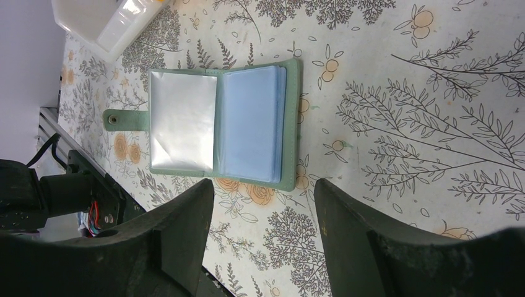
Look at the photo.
1. The card holder at column 134, row 120 closer than 39 centimetres to the fingertips? Answer yes or no.
yes
2. Is the white bin at column 93, row 20 to the gripper's left or to its right?
left
3. Approach-axis distance from fingertips to the white bin at column 93, row 20, please. [cm] No need to be exact. Say it as you would aloud.
twenty-seven centimetres
